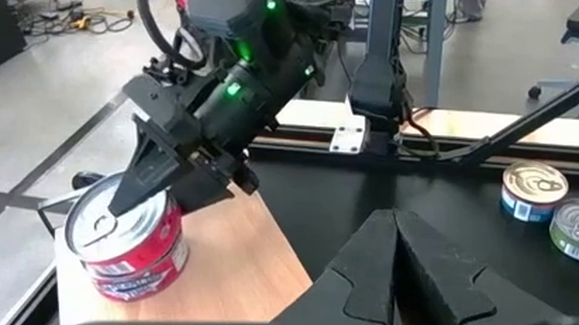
Question: Find the distance between the spot at (478, 311) and the camera. Give it in m.
Answer: Roughly 0.058 m from the viewpoint.

Question: Quick one: depth of the spot at (269, 82), in m?
Answer: The spot at (269, 82) sits about 0.385 m away.

Question: Which of the spot at (252, 41) and the spot at (254, 149) is at the greater distance from the camera?
Answer: The spot at (254, 149), I'd say.

Question: The spot at (6, 107) is it farther from camera than the spot at (366, 290)?
Answer: yes

Question: Checking: how far is the spot at (283, 123) from my camera right now, in m?
Answer: It's about 0.856 m away.

